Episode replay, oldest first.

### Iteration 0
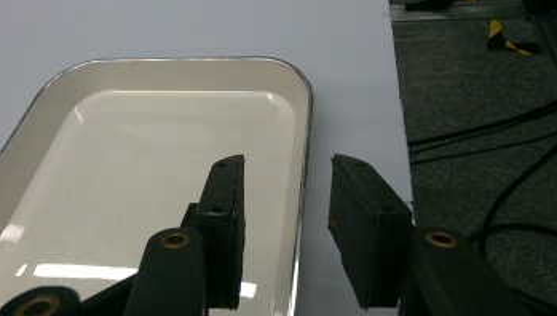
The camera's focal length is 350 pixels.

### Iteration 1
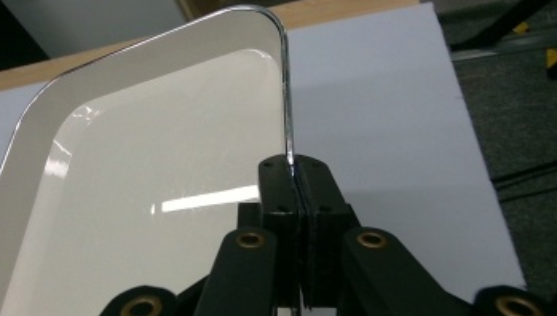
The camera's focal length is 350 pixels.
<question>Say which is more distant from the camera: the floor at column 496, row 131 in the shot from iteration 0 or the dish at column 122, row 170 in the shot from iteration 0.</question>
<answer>floor</answer>
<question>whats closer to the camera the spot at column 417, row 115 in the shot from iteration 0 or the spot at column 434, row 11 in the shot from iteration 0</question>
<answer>spot at column 417, row 115 in the shot from iteration 0</answer>
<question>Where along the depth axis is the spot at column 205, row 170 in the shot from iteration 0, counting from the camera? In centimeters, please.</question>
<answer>16.5</answer>
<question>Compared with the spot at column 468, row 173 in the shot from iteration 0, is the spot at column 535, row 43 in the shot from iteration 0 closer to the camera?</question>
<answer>no</answer>
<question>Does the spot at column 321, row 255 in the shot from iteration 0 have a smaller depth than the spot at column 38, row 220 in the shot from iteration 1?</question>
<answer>yes</answer>
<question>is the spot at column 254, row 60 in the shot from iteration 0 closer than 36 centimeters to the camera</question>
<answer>yes</answer>
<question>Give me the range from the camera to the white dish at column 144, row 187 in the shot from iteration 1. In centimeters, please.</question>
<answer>18.6</answer>
